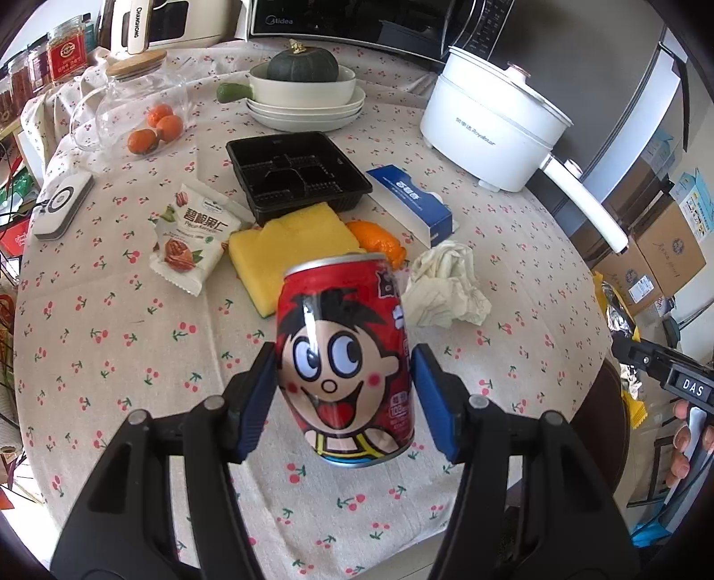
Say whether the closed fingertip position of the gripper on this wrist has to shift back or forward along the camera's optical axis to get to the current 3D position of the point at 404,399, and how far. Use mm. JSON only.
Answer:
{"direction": "back", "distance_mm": 29}

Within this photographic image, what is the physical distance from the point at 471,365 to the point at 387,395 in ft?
0.42

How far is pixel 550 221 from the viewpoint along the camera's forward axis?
1.255 ft

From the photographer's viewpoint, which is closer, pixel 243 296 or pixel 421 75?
pixel 243 296

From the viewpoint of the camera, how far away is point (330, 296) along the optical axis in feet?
0.32

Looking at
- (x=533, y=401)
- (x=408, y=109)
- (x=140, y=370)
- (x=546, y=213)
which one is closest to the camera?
(x=140, y=370)

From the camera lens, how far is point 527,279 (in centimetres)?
26.8

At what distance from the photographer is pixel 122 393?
127mm

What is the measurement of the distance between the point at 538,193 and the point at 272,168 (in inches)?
23.25

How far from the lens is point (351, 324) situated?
9.6 centimetres

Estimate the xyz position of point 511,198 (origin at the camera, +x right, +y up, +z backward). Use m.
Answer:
(0.273, 0.135, -0.377)

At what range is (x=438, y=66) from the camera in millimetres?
417

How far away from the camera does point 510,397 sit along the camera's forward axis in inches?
7.07

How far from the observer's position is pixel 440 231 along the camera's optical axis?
252 mm

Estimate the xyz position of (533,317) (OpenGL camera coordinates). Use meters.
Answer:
(0.195, -0.039, -0.235)

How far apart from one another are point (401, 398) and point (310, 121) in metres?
0.32

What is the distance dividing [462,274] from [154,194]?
0.29 meters

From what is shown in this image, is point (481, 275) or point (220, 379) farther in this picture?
point (481, 275)

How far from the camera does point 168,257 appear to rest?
169mm

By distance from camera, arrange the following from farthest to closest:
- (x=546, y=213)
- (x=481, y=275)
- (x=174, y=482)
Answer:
(x=546, y=213) > (x=481, y=275) > (x=174, y=482)

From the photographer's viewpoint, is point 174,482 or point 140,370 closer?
point 174,482

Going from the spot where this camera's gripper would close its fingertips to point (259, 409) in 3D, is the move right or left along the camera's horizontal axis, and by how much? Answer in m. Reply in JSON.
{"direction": "left", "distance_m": 0.029}

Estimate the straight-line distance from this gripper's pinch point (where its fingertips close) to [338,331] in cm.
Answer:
3.9

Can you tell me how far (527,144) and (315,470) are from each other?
436 mm

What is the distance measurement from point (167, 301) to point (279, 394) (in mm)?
107

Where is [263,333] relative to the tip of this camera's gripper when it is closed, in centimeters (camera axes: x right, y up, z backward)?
(-5.5, -0.1, -4.9)

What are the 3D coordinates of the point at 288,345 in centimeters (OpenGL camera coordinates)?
(-2.2, -2.5, -10.1)
